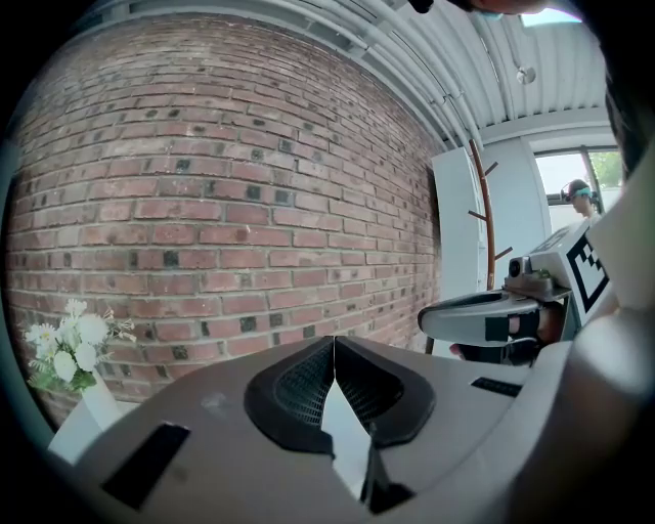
the point at 427,318 vs the point at 232,175, which is further away
Reply in plain English. -> When the point at 427,318 and the point at 232,175 are compared by camera distance, the farther is the point at 232,175.
I need to know: is the point at 407,150 nearer the camera than the point at 223,317 is? -> No.
Depth reading at the point at 330,302? Give it in inches. A rough figure will do. Reply in plain English. -> The point at 330,302 lies at roughly 20 inches from the camera.
How far does the point at 410,216 lie from the point of view of this shot? Give it in inches. A rough figure will do. Reply in plain English. -> The camera is separated from the point at 410,216 by 31 inches.
